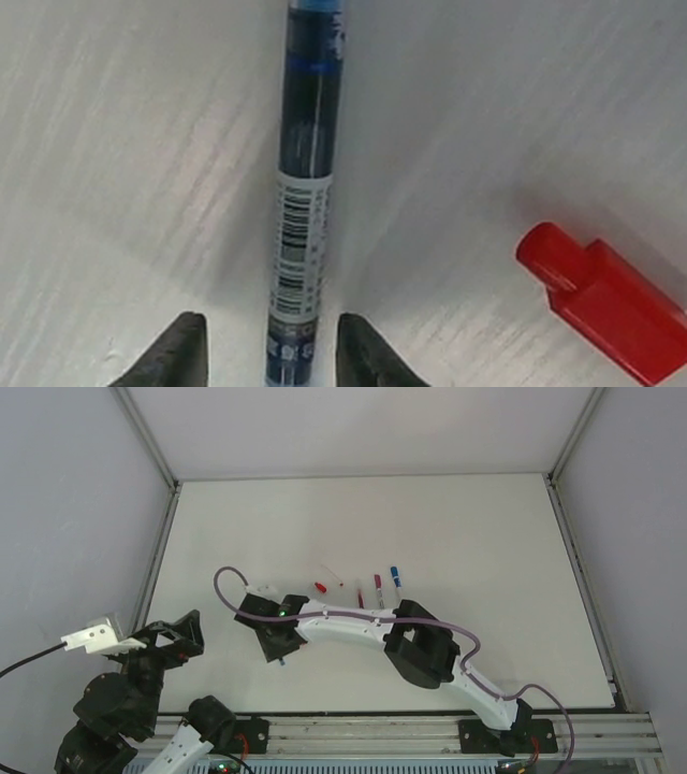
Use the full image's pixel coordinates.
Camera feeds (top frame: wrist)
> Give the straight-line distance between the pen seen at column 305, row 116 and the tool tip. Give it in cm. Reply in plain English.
I'd put it at 4.2 centimetres.
